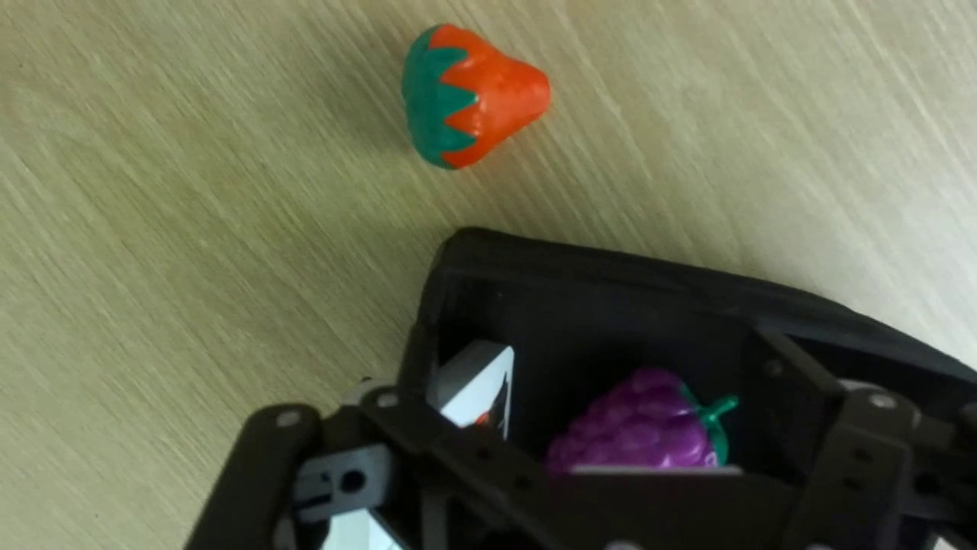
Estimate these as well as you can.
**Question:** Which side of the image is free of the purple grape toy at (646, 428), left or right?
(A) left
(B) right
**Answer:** A

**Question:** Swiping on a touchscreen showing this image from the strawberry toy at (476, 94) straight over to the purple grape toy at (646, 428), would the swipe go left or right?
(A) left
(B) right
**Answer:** B

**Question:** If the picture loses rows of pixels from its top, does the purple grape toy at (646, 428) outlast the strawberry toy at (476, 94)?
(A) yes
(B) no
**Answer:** A

